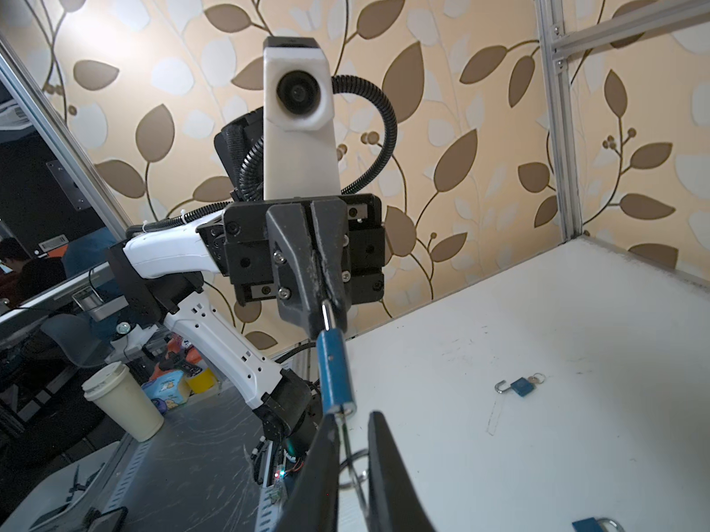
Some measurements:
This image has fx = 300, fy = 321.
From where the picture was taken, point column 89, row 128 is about 61 centimetres away.
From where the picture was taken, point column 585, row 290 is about 61 centimetres away.
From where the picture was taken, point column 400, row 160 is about 71 centimetres away.
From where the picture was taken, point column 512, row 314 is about 64 centimetres away.
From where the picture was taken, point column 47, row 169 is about 68 centimetres away.
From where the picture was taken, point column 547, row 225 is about 82 centimetres away.
